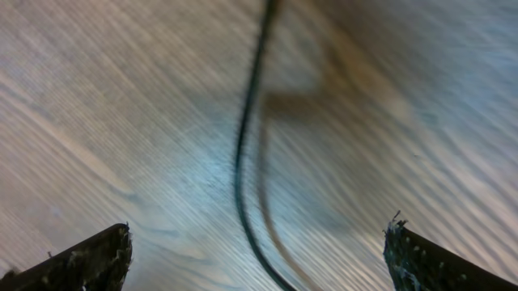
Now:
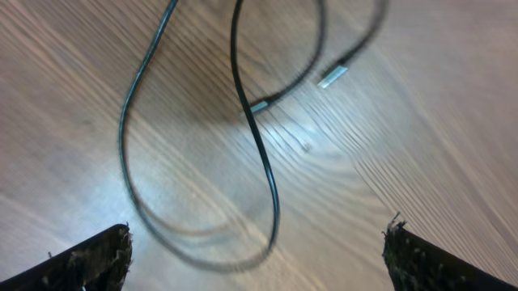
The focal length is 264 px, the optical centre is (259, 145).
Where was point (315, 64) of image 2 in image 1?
out of view
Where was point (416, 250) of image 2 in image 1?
on the gripper
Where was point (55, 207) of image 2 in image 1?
[34, 63]
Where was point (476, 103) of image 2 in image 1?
out of view
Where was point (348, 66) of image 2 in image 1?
out of view
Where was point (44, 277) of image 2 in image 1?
on the gripper
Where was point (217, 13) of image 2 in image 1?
out of view
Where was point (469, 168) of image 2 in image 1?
out of view
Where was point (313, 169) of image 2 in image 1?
out of view
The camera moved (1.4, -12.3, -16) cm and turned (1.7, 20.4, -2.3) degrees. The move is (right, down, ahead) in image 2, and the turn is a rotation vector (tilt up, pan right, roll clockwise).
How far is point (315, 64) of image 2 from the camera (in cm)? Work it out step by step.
In image 1: out of view, so can't triangulate
Estimated depth: about 24.5 cm
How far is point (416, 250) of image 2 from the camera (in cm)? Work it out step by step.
In image 1: it moves with the camera, so can't triangulate
Estimated depth: about 7.7 cm
